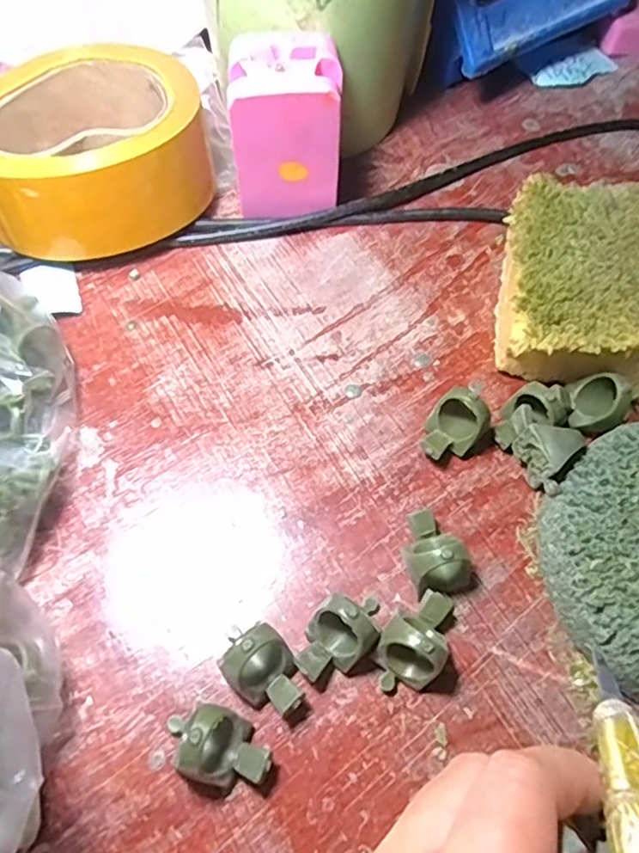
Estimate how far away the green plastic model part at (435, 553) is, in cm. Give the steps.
Opposite edges: (421, 510), (421, 598)
True size ≈ 3.1 cm
Apparent size = 598 - 510 = 88 px
Focal length ≈ 640 px
Distance from the camera = focal length * true size / apparent size = 640 * 3.1 / 88 = 22.5 cm
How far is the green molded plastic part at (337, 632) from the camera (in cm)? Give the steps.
Opposite edges: (301, 673), (376, 600)
True size ≈ 3.4 cm
Apparent size = sqrt((376 - 301)^2 + (673 - 600)^2) = 105 px
Distance from the camera = focal length * true size / apparent size = 640 * 3.4 / 105 = 20.7 cm
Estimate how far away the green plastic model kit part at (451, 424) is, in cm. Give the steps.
Opposite edges: (478, 395), (430, 459)
True size ≈ 3.1 cm
Apparent size = sqrt((478 - 430)^2 + (459 - 395)^2) = 80 px
Distance from the camera = focal length * true size / apparent size = 640 * 3.1 / 80 = 24.8 cm
